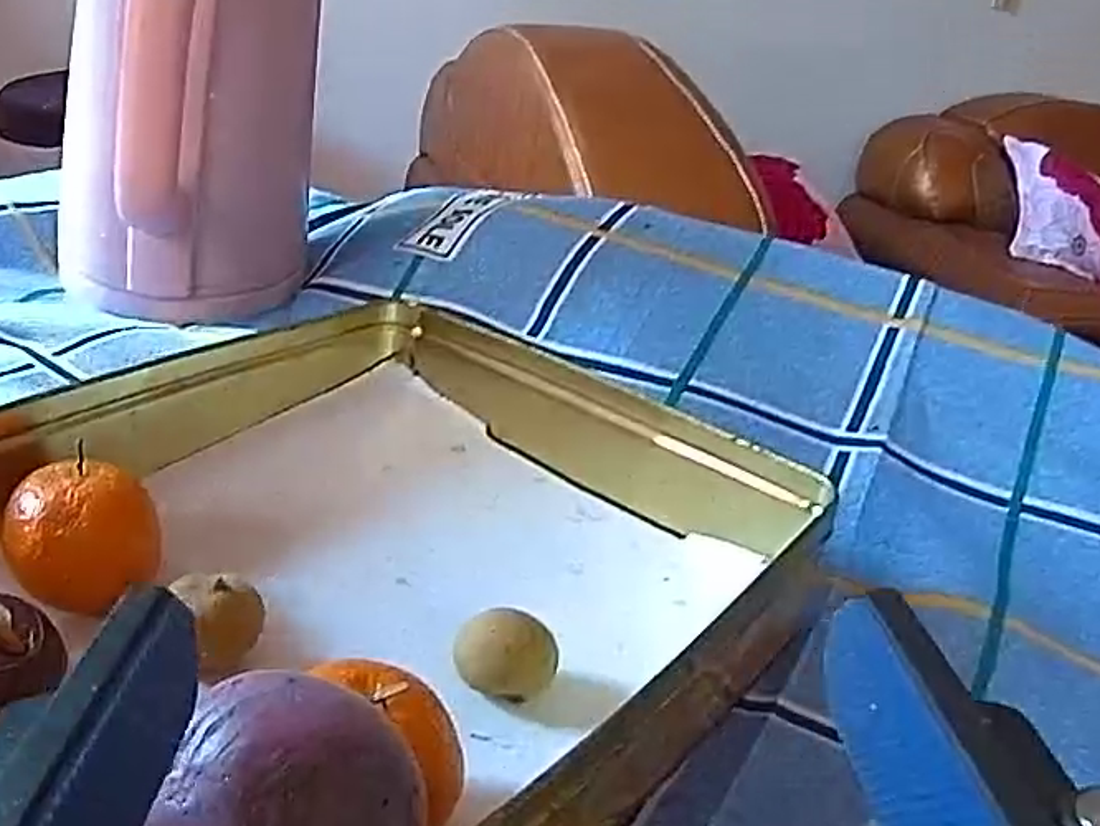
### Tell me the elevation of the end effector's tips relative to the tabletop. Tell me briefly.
I'd estimate 0.108 meters.

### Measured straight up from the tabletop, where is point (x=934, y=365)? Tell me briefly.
It's 0.038 meters up.

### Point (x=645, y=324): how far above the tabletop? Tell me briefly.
It's 0.024 meters up.

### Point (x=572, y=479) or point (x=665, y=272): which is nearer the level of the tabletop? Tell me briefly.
Point (x=572, y=479) is lower.

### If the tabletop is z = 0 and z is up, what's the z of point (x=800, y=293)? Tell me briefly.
Its height is 0.045 meters.

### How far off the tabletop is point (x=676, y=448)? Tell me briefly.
Its height is 0.031 meters.

